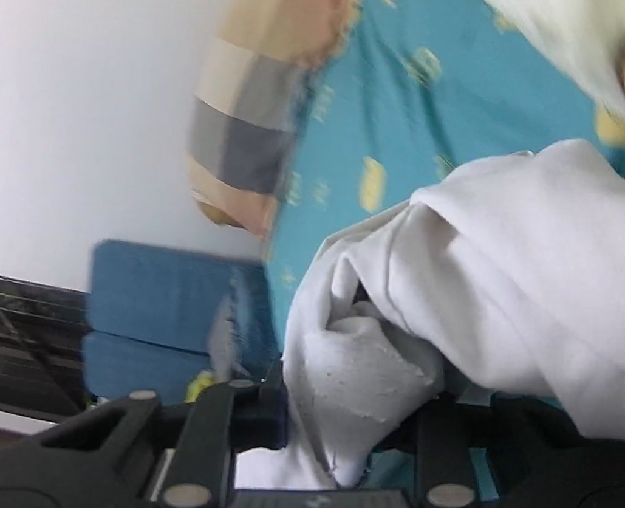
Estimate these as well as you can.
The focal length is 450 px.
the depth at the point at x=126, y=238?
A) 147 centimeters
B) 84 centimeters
A
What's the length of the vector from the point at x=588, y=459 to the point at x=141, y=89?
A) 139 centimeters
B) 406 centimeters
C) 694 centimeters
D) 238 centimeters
A
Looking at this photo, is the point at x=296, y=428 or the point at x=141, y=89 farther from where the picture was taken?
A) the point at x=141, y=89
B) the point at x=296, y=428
A
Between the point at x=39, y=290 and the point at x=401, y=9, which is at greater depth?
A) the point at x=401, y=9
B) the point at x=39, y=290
B
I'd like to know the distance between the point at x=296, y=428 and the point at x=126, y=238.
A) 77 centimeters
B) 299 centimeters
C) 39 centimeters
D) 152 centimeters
D
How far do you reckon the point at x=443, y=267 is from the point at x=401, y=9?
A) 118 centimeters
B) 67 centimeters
B
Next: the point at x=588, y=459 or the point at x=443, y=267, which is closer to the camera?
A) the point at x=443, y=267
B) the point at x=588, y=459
B
